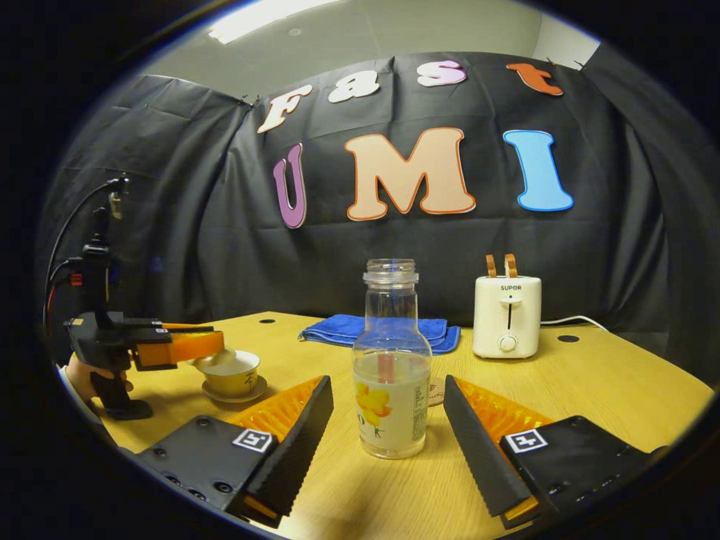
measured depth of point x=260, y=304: 0.860 meters
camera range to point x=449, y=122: 0.525 meters
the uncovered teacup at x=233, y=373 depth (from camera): 0.216 meters
